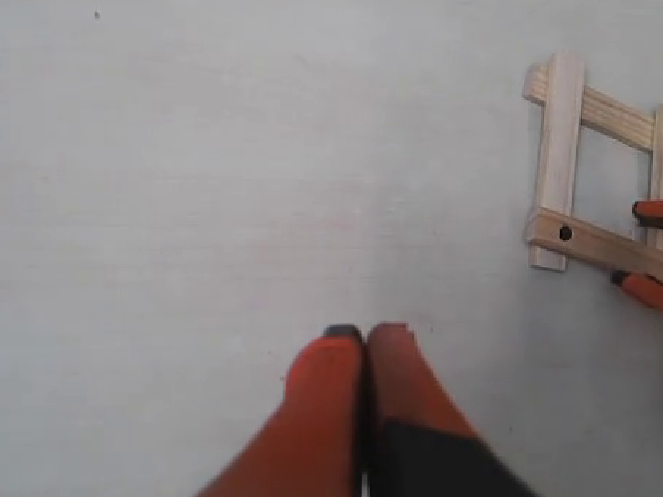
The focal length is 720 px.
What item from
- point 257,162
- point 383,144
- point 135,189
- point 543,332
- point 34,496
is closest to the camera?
point 34,496

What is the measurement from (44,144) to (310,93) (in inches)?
4.36

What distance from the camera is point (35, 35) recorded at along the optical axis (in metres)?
0.271

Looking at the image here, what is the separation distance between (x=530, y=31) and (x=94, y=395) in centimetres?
27.3

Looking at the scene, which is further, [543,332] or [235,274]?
[543,332]

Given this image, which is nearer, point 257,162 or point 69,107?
point 69,107

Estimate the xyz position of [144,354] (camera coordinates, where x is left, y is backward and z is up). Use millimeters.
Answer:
(69, -278, -39)

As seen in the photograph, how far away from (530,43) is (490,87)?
39mm

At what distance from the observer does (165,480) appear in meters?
0.278

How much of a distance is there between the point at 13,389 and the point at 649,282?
11.00 inches

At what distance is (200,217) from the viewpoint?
0.291 metres

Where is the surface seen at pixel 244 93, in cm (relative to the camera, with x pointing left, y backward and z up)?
(3.7, -30.3, 6.6)

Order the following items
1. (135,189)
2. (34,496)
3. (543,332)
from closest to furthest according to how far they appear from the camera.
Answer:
1. (34,496)
2. (135,189)
3. (543,332)

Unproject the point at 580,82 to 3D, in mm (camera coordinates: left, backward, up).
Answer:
(-131, -370, 87)

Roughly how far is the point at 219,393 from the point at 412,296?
0.095 metres

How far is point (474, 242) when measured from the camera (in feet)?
1.131

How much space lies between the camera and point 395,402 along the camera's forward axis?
0.092m

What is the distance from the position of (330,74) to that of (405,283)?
0.330ft

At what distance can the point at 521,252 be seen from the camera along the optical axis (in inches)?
14.01

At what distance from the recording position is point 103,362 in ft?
0.892

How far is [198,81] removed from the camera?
0.295 m

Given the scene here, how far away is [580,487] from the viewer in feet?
1.168

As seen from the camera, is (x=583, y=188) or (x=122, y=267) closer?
(x=122, y=267)
